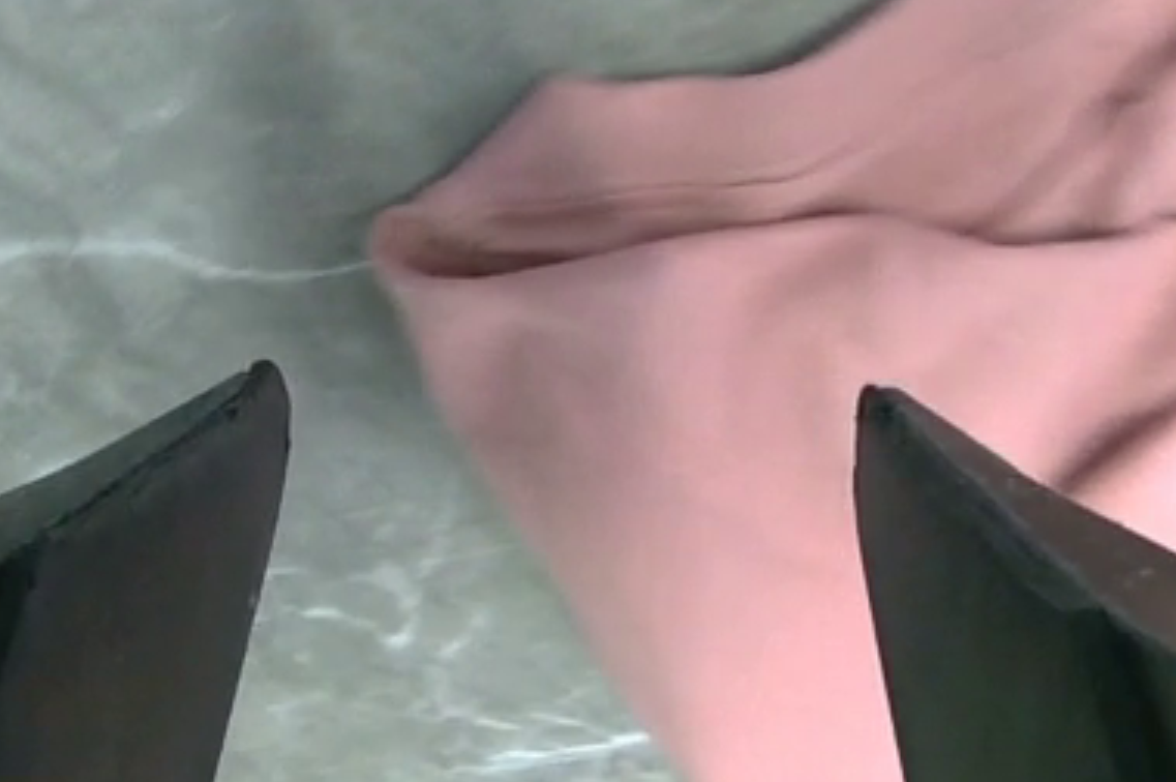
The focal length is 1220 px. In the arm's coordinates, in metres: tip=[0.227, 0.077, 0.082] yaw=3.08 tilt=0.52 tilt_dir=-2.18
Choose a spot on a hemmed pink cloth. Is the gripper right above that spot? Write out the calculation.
Hemmed pink cloth: pixel (1099, 193)
Spot straight below the gripper: (461, 180)
Offset right in the picture ≈ 0.128 m
Offset up in the picture ≈ -0.012 m
Picture right, in the arm's axes = (cos(yaw), sin(yaw)) = (cos(3.08), sin(3.08)) = (-0.998, 0.062)
Picture up, in the arm's axes = (-sin(yaw), cos(yaw)) = (-0.062, -0.998)
Move = offset right × picture right + offset up × picture up = 0.128 × (-0.998, 0.062) + (-0.012) × (-0.062, -0.998) = (-0.127, 0.020) m
New position = tip + move = (0.227, 0.077) + (-0.127, 0.020) = (0.100, 0.097) m
Length of the move = √((-0.127)² + 0.020²) = 0.129 m
Lined up (within 0.02 m)? 0.129 ≥ 0.02, so no
